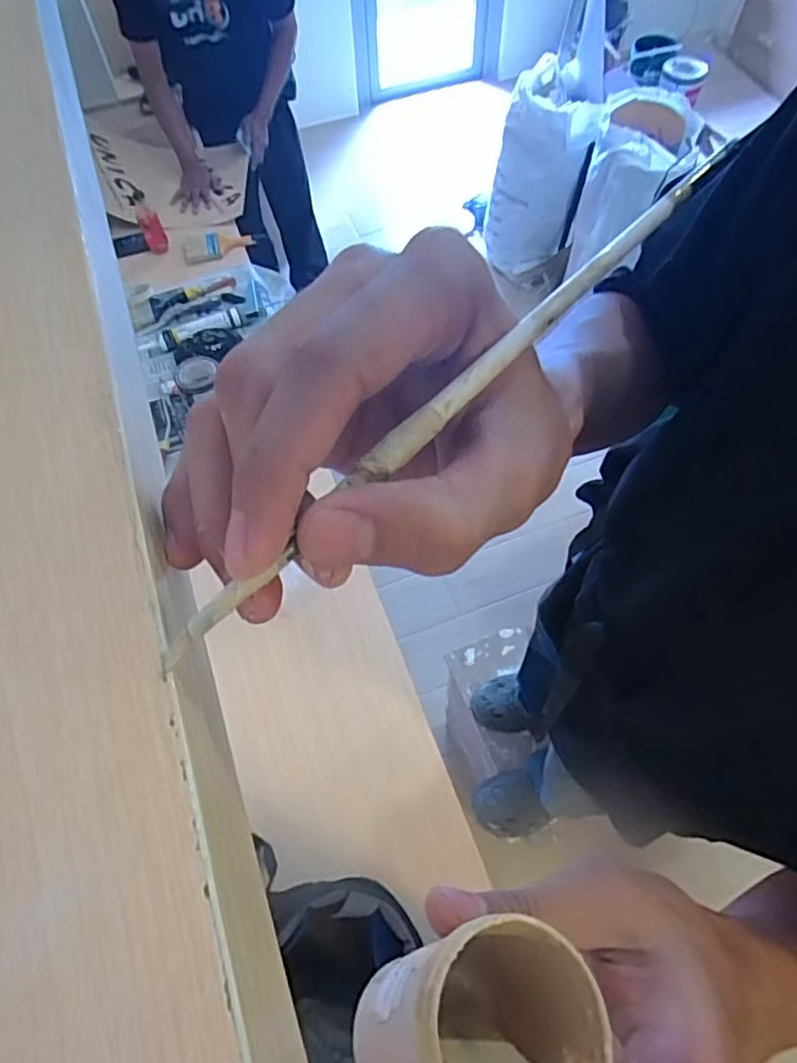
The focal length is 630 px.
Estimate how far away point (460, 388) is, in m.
0.145
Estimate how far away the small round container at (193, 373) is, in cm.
145.7
